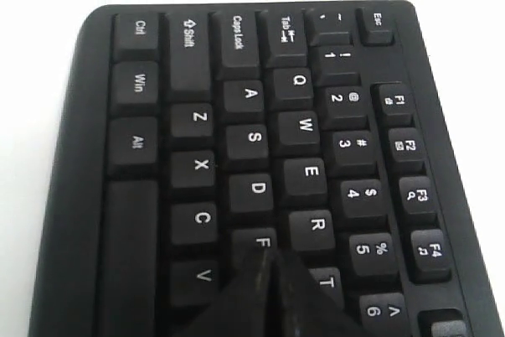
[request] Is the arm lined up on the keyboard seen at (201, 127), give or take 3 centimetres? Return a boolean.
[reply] false
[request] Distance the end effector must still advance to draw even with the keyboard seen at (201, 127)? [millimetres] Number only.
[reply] 44
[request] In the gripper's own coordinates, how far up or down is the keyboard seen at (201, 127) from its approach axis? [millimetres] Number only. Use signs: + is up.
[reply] 42
